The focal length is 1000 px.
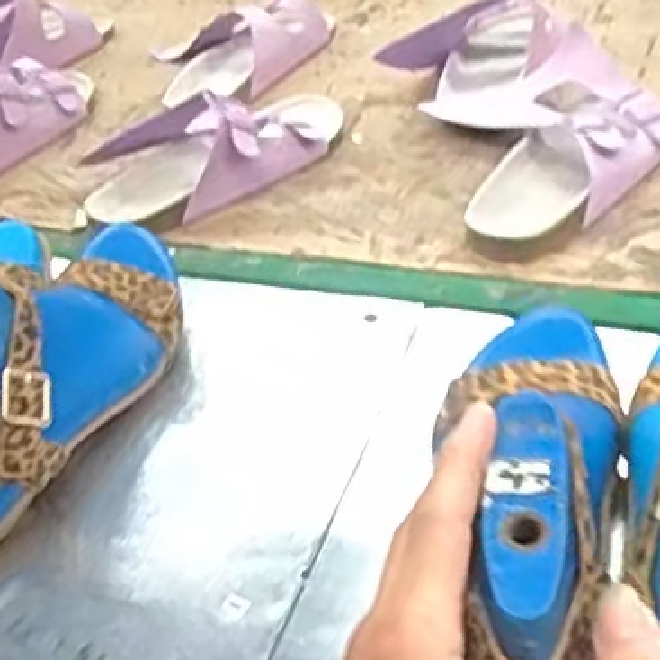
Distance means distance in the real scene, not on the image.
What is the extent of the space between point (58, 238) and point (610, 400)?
0.44 meters

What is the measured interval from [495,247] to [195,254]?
0.21 metres

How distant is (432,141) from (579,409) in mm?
391

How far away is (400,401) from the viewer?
0.55m

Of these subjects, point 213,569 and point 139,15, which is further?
point 139,15

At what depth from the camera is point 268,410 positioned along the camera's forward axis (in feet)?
1.83

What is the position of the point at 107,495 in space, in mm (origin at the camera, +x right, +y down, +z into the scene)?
(-117, 86, 532)

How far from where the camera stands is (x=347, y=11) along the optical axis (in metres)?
1.04

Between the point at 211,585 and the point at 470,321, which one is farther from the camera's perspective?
the point at 470,321

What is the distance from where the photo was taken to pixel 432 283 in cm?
64.4

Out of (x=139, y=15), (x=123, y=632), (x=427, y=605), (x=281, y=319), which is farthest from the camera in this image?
(x=139, y=15)

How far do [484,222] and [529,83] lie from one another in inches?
7.30

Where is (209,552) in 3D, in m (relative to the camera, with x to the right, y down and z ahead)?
(-0.058, 0.106, 0.489)

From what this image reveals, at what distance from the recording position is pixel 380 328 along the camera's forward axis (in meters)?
0.61

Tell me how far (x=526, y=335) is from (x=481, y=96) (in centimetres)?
34.7

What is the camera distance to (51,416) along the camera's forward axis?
1.665 ft

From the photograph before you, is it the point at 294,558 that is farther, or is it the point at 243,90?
the point at 243,90

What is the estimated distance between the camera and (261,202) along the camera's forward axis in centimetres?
74.9

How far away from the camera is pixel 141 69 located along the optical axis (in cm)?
98.5

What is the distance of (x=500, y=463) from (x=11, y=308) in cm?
26.2

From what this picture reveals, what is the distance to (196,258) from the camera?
692mm

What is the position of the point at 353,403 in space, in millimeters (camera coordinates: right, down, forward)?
(13, 40, 552)

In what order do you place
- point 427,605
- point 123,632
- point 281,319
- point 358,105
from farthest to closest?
point 358,105 > point 281,319 > point 123,632 > point 427,605
